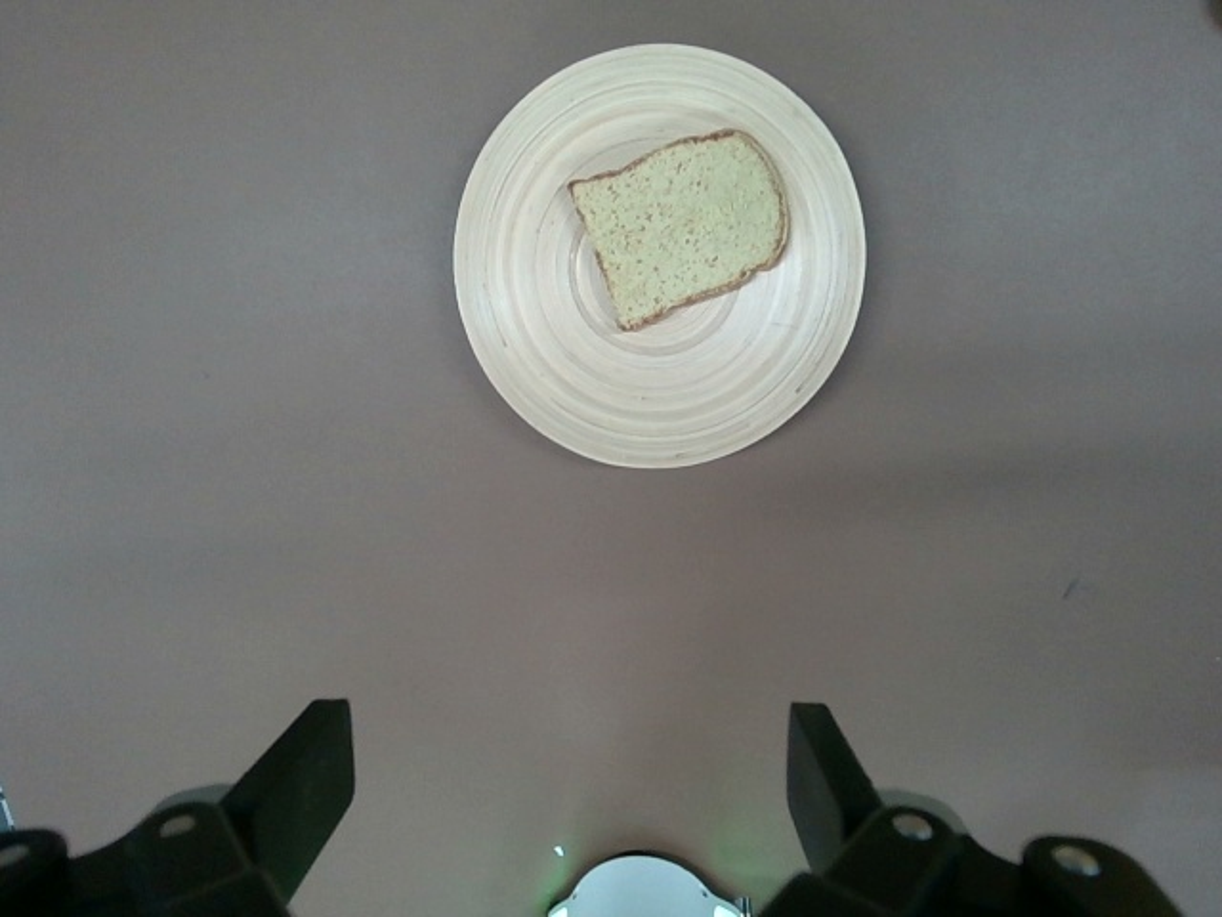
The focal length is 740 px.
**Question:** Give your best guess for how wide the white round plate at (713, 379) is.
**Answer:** roughly 11.8 in

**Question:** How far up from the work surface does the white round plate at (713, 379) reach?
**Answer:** Its top is 1.6 in up.

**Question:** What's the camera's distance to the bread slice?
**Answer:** 21.2 in.

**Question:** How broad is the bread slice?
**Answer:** Roughly 5.5 in.

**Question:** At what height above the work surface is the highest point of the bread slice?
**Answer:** Its top is 1.6 in up.

